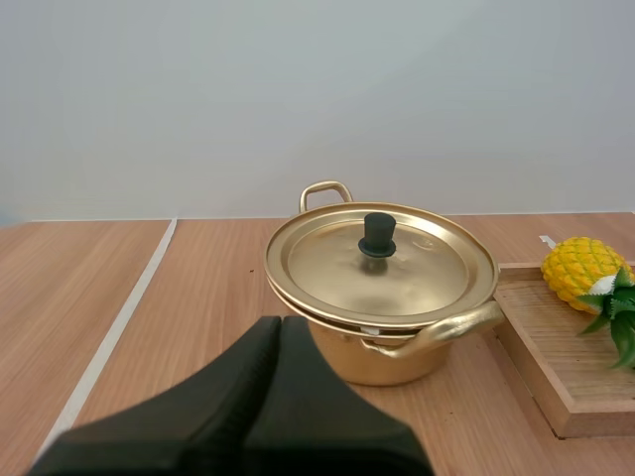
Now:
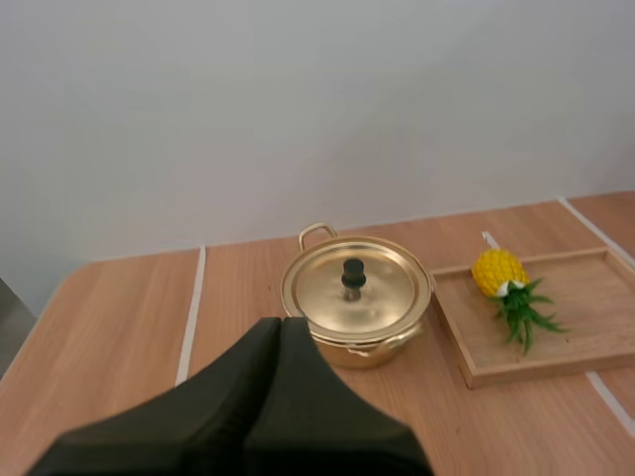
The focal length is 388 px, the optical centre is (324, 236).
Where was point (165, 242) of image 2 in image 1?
[127, 206]
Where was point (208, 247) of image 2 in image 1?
[182, 220]
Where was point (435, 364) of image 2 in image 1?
[495, 393]
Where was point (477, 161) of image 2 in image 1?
[538, 143]
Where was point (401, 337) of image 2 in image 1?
[459, 320]
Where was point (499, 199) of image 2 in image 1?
[558, 202]
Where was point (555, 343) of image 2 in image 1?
out of view
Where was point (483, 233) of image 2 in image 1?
[542, 237]
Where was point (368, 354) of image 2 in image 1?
[396, 353]
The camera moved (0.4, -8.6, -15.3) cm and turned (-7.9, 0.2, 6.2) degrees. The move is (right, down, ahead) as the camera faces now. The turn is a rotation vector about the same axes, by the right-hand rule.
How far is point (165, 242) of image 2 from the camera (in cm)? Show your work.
Match in image 1: (127, 206)
Lens distortion: small
With the camera's turn undone = (127, 206) rotated by (7.9, -0.2, -6.2) degrees = (117, 173)
Parallax in y = 173 - 242 = -69 px
Pixels from centre = 173 - 236 = -63 px
Depth = (focal length · move down - pixels from centre · move ahead) / parallax = (388 · (-8.6) - (-63) · (-15.3)) / (-69) = (-3336.8 - 963.9) / (-69) = -4300.7 / (-69) = 62.3 cm
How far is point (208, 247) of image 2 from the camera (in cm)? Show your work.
Match in image 1: (182, 220)
Lens distortion: small
With the camera's turn undone = (182, 220) rotated by (7.9, -0.2, -6.2) degrees = (175, 182)
Parallax in y = 182 - 247 = -65 px
Pixels from centre = 182 - 236 = -54 px
Depth = (focal length · move down - pixels from centre · move ahead) / parallax = (388 · (-8.6) - (-54) · (-15.3)) / (-65) = (-3336.8 - 826.2) / (-65) = -4163 / (-65) = 64.0 cm
